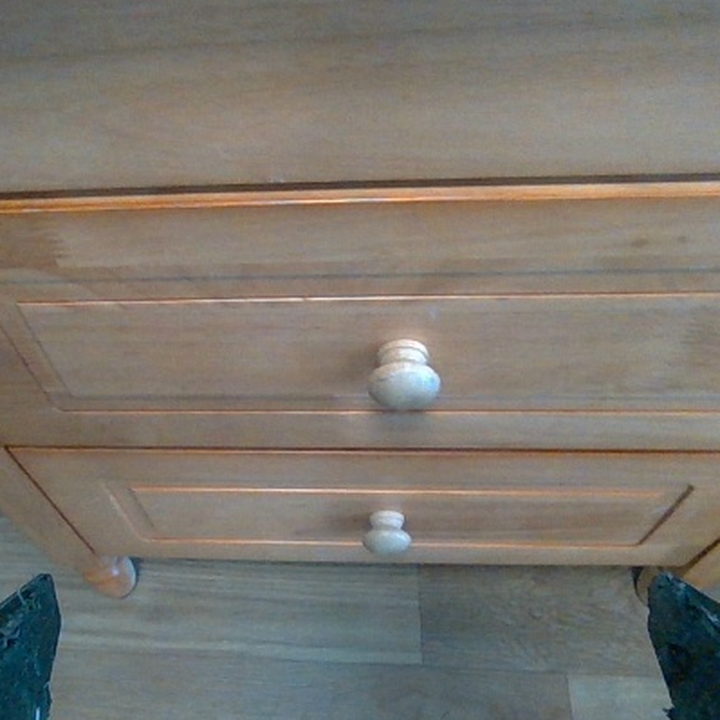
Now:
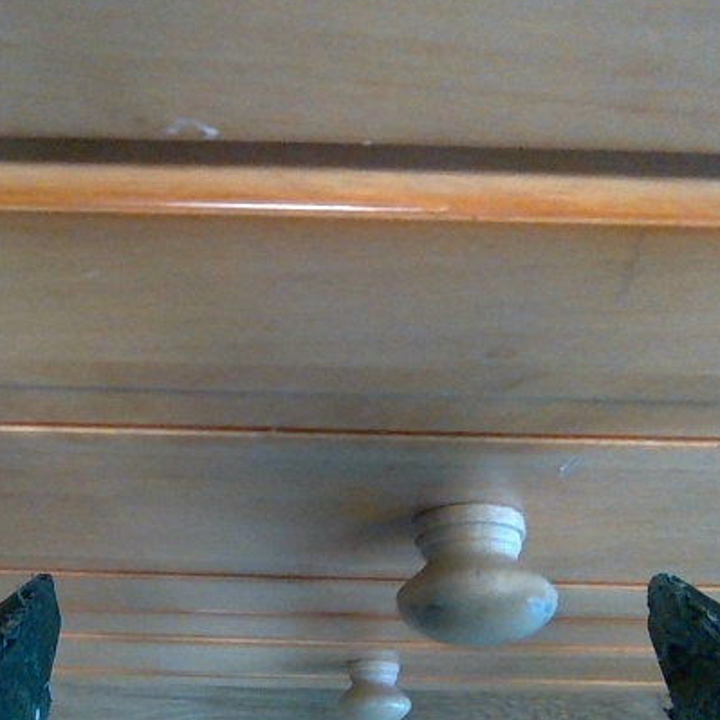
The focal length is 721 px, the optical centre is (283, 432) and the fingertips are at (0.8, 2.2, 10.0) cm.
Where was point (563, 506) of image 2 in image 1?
[441, 339]
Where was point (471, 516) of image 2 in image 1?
[398, 344]
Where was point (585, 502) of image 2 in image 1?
[450, 336]
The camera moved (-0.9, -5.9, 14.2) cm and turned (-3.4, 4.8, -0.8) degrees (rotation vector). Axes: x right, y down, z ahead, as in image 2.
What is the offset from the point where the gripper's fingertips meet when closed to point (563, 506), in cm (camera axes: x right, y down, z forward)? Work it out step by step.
Same point in image 1: (441, 339)
Lens distortion: small
Without the rotation = (441, 339) rotated by (3.4, -4.8, 0.8) degrees = (381, 299)
Shift in y = 299 - 506 = -207 px
Pixels from centre = 299 - 432 = -133 px
Depth = (focal length * move down - pixels from centre * move ahead) / shift = (721 * (-5.9) - (-133) * 14.2) / (-207) = (-4253.9 - (-1888.6)) / (-207) = -2365.3 / (-207) = 11.4 cm
Right of the camera = (x - centre x) * depth / focal length = (563 - 283) * 11.4 / 721 = 4.4 cm
Down from the camera = (y - centre y) * depth / focal length = (506 - 432) * 11.4 / 721 = 1.2 cm
From the fingertips = (right, down, depth) - fingertips = (4.4, 1.2, 11.4) - (0.8, 2.2, 10.0) = (3.6, -1.0, 1.4) cm
Is that point where the fingertips would close? no
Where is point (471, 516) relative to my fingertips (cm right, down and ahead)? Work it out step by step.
Same point in image 1: (398, 344)
Lens distortion: small
Without the rotation = (398, 344) rotated by (3.4, -4.8, 0.8) degrees = (339, 302)
Shift in y = 302 - 516 = -214 px
Pixels from centre = 302 - 432 = -130 px
Depth = (focal length * move down - pixels from centre * move ahead) / shift = (721 * (-5.9) - (-130) * 14.2) / (-214) = (-4253.9 - (-1846)) / (-214) = -2407.9 / (-214) = 11.3 cm
Right of the camera = (x - centre x) * depth / focal length = (471 - 283) * 11.3 / 721 = 2.9 cm
Down from the camera = (y - centre y) * depth / focal length = (516 - 432) * 11.3 / 721 = 1.3 cm
From the fingertips = (right, down, depth) - fingertips = (2.9, 1.3, 11.3) - (0.8, 2.2, 10.0) = (2.1, -0.9, 1.3) cm
Is that point where the fingertips would close? maybe
